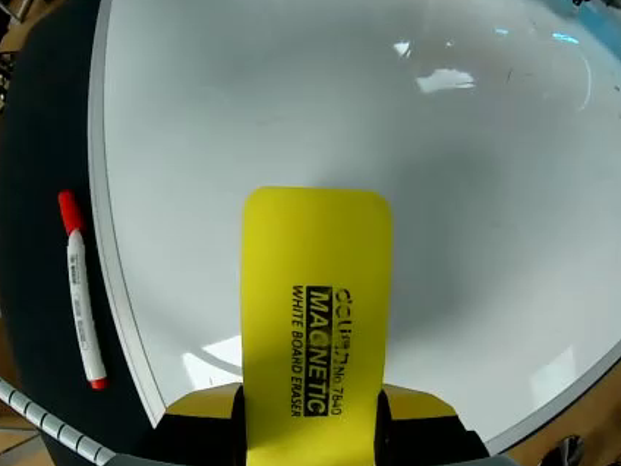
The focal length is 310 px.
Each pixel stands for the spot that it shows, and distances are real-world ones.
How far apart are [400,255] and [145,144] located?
18.8 cm

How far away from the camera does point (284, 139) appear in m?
0.190

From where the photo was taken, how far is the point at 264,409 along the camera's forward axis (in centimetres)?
8.4

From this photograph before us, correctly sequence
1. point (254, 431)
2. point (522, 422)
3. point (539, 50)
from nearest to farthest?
point (254, 431) < point (522, 422) < point (539, 50)

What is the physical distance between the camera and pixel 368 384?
0.089 meters

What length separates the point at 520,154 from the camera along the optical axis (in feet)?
0.613

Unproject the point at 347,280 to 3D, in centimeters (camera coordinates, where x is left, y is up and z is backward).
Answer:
(-1.1, -1.4, -9.0)

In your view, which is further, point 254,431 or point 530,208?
point 530,208

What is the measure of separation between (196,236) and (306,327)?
0.389 feet

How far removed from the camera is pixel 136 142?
19.2 centimetres

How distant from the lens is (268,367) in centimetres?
8.6

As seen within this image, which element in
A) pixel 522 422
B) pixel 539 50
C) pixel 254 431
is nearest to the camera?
pixel 254 431

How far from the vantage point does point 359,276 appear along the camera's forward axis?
0.091 metres

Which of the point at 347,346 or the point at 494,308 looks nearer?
the point at 347,346

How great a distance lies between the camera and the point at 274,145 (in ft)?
0.621

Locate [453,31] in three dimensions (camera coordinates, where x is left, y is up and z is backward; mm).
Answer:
(-123, 179, -207)

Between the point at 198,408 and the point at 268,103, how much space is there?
18.3cm

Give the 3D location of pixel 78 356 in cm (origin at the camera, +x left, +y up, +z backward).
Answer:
(17.8, -9.0, -17.2)

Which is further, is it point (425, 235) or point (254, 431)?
point (425, 235)

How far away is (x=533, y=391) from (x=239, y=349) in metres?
0.212

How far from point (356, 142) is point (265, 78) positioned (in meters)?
0.081

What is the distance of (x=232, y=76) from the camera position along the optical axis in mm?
199

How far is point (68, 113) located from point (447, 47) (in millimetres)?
334
